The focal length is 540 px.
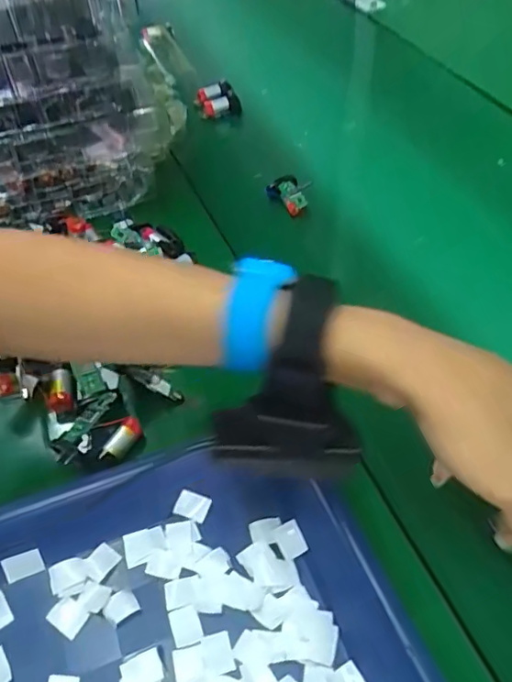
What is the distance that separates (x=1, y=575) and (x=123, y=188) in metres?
0.352

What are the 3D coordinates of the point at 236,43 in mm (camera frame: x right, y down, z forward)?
(-35, -527, 958)

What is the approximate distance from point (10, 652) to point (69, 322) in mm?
184

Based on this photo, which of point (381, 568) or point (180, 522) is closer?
point (381, 568)

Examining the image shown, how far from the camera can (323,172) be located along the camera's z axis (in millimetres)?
1032

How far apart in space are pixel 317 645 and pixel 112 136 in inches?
16.49

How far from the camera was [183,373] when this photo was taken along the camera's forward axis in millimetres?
434

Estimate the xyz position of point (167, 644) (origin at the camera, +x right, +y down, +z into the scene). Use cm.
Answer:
(-4.7, 16.2, 28.8)

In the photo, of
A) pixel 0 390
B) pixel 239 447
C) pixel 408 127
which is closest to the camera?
pixel 239 447

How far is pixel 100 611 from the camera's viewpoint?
29.6 centimetres

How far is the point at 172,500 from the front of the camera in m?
0.330

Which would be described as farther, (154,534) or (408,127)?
(408,127)

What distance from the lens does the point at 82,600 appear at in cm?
30.1

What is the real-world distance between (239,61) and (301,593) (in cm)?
90.9

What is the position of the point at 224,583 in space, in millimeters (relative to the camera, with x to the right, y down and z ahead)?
(-18, 138, 307)

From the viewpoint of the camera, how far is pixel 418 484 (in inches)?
11.96

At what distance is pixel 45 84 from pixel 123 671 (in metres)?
0.407

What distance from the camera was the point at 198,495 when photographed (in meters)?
0.335

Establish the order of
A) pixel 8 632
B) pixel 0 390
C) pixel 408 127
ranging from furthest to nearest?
pixel 408 127, pixel 0 390, pixel 8 632

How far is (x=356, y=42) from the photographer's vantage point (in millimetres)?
915

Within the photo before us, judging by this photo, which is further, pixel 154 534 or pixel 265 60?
pixel 265 60

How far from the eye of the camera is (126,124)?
0.470m

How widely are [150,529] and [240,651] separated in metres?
0.086
